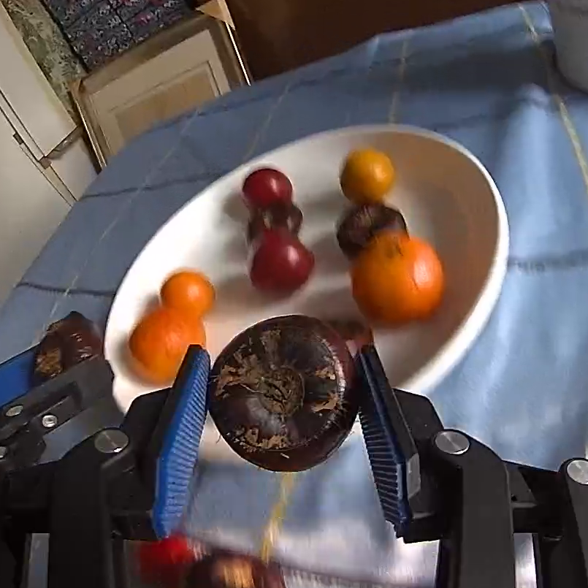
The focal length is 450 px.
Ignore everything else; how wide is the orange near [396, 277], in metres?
0.045 m
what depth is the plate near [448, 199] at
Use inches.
10.2 in
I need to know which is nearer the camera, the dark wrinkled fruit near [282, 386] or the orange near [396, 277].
the dark wrinkled fruit
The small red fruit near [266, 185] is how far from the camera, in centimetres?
32.9 cm
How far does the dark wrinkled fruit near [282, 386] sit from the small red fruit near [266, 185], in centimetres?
23.5 cm
